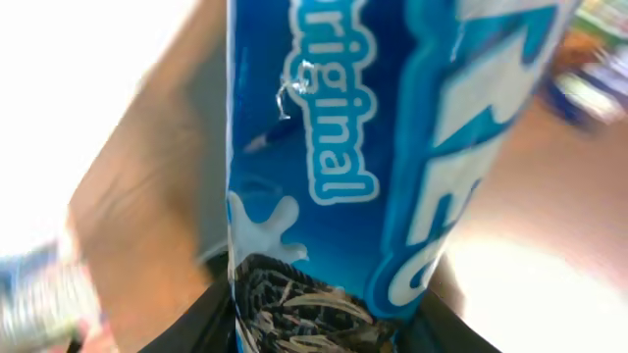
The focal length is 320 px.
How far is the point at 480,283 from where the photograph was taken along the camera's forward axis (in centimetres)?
26.5

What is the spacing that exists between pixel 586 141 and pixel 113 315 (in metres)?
0.958

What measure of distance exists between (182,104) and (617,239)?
0.493 m

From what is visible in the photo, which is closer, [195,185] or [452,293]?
[452,293]

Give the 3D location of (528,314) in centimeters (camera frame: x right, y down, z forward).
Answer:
(17.1, 10.9, 24.8)

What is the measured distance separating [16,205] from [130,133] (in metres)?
0.572

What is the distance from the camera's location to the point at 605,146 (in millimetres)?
204

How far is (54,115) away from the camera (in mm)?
568

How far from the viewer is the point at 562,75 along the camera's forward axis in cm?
20.9

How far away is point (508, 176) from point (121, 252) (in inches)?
29.19

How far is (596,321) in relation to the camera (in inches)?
8.81

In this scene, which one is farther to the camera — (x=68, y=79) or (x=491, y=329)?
(x=68, y=79)

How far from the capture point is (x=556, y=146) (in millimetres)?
219

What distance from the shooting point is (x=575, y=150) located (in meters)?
0.213

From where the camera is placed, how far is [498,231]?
25.0cm

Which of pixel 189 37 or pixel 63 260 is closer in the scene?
pixel 189 37

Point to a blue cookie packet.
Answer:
[324,147]

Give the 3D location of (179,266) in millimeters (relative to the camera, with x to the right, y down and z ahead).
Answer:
(-229, 158, 550)
